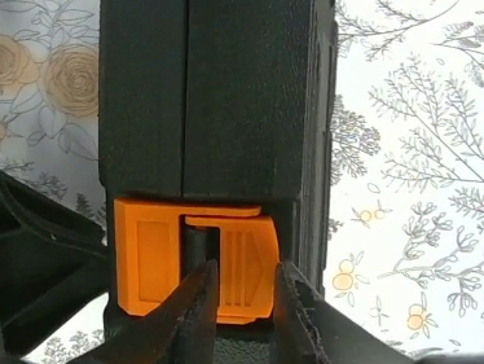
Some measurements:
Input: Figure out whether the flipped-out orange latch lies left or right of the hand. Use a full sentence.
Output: To center on the flipped-out orange latch, the arm must translate left.
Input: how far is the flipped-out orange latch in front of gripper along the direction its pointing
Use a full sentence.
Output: Counting only the direction the gripper points, the flipped-out orange latch is ahead of the jaw tips by 1.3 centimeters.
